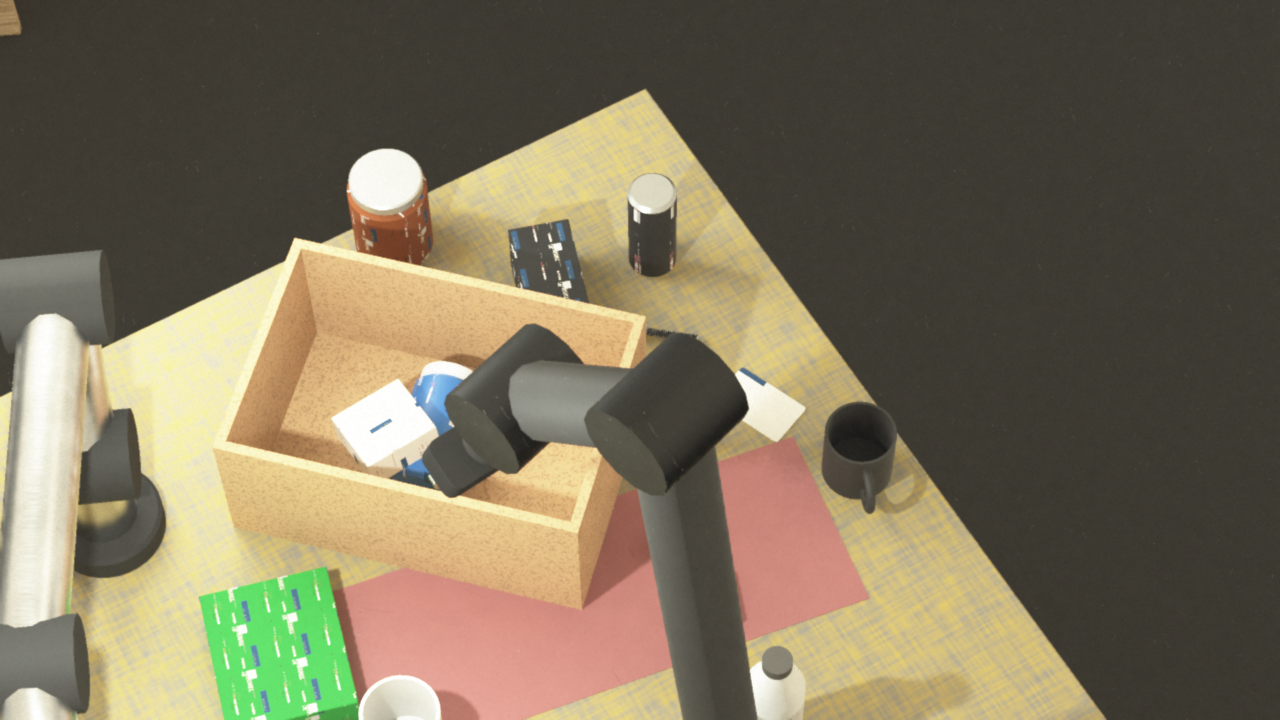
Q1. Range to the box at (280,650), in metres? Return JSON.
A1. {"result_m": 2.95}

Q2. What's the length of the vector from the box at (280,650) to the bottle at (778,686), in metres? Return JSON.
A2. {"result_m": 0.52}

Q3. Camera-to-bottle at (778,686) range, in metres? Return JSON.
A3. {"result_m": 2.80}

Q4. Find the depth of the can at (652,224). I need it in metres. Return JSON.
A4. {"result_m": 3.14}

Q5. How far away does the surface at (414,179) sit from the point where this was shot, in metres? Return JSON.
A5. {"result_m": 3.15}

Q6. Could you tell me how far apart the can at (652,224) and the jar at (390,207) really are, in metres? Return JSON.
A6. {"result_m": 0.28}

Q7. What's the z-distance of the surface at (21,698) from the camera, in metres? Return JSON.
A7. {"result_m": 2.66}

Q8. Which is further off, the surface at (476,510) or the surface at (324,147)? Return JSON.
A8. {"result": "surface at (324,147)"}

